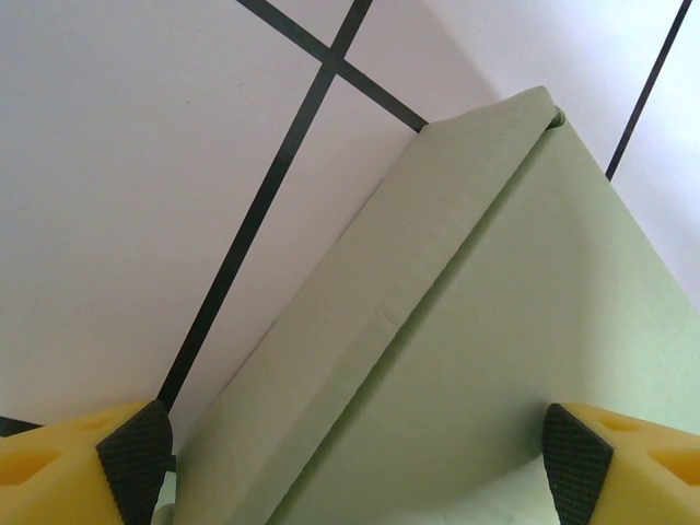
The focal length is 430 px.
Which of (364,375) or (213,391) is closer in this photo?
(364,375)

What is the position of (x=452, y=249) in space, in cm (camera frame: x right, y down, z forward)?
(1.8, -0.3, 7.7)

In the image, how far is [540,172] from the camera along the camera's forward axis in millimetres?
83

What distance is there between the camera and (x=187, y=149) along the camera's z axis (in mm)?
91

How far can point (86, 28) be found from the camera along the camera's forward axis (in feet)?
0.27

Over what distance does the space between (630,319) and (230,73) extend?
0.11 m

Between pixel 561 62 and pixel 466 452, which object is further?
pixel 561 62

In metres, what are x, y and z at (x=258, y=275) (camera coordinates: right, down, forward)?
(-0.021, 0.002, 0.102)

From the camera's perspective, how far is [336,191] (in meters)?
0.11

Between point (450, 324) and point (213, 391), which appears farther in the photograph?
point (213, 391)

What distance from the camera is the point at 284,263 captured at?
0.341 ft

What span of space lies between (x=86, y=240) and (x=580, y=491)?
0.11 metres

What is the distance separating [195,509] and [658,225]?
17.7cm

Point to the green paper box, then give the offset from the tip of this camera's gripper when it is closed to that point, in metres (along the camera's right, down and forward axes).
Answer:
(492, 328), offset (0.027, -0.022, -0.010)

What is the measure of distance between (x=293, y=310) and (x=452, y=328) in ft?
0.13

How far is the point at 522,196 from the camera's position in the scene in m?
0.08

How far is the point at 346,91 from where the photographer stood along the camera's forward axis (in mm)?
104

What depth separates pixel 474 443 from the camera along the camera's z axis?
0.09m
